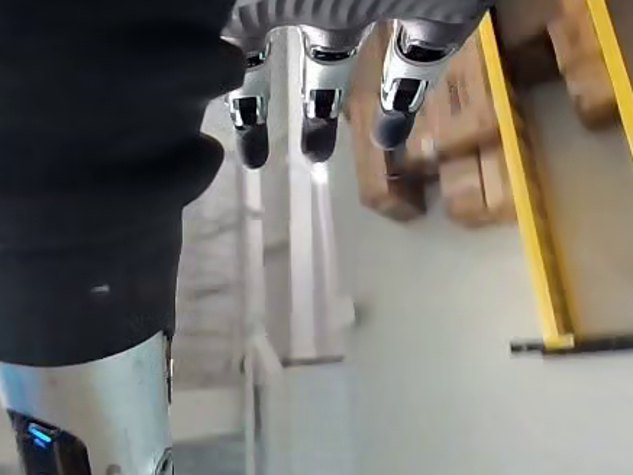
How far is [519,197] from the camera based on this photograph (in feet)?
4.456

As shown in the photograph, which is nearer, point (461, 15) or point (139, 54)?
point (139, 54)

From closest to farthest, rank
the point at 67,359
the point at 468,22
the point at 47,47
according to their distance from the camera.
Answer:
the point at 47,47, the point at 67,359, the point at 468,22

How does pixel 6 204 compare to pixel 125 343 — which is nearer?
pixel 6 204

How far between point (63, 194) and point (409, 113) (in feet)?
0.586

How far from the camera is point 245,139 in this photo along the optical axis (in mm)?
140

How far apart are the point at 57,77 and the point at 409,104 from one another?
0.146 m

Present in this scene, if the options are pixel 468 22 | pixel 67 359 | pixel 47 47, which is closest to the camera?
pixel 47 47

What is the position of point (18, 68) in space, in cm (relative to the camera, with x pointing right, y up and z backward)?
(-2.9, 1.7, -4.1)

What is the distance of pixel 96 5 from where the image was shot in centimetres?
4.2

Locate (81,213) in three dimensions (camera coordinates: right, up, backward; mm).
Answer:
(-29, 3, -52)

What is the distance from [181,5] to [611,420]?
5.510ft

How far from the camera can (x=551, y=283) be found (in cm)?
137.6

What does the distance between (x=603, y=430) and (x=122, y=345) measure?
1669mm

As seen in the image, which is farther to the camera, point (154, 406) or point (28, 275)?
point (154, 406)

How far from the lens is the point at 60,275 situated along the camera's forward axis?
0.057 meters

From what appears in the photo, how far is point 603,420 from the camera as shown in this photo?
139.4 cm

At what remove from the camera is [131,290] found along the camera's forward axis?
0.064m

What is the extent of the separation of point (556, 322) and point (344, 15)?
1459mm

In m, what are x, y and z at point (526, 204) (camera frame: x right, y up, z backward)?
(0.585, 0.090, -1.354)

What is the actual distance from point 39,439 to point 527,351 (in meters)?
1.667

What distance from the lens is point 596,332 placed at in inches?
55.96

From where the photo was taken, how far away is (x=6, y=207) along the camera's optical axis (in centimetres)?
4.7
